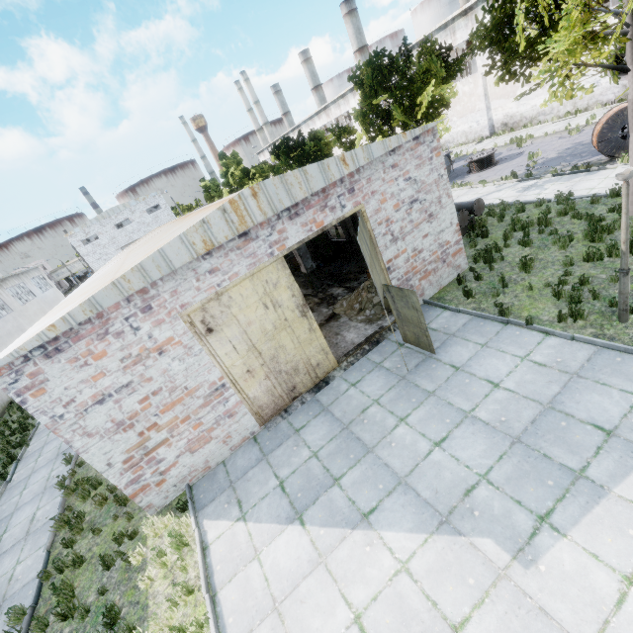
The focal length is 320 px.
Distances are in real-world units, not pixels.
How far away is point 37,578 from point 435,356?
1133 cm

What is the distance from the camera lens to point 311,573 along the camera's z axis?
5.48 metres

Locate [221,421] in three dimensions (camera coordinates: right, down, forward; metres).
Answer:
(-2.54, 2.80, 8.41)

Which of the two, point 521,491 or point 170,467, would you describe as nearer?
point 521,491

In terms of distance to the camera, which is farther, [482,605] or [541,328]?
[541,328]

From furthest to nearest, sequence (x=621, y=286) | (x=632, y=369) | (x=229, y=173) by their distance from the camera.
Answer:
(x=229, y=173) → (x=621, y=286) → (x=632, y=369)

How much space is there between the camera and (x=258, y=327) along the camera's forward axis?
8.32 meters

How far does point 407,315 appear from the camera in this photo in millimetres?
8414

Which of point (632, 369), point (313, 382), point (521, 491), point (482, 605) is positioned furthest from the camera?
point (313, 382)

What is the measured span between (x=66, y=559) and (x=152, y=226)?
66572 millimetres

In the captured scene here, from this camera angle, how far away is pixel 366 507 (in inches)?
237

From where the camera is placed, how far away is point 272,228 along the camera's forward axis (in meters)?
7.93

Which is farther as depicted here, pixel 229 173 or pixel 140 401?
pixel 229 173

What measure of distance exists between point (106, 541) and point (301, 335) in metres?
7.17

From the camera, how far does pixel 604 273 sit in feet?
28.0

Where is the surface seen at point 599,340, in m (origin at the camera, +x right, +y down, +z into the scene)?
(6.03, 0.52, 6.73)

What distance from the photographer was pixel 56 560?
819 cm

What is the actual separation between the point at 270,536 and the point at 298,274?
14.1 m

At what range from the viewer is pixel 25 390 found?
6273 mm

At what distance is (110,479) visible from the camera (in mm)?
7406

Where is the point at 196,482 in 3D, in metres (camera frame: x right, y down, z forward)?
(-3.20, 4.41, 8.43)

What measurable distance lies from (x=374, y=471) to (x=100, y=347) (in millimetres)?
6329

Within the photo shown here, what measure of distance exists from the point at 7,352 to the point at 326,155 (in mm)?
24157
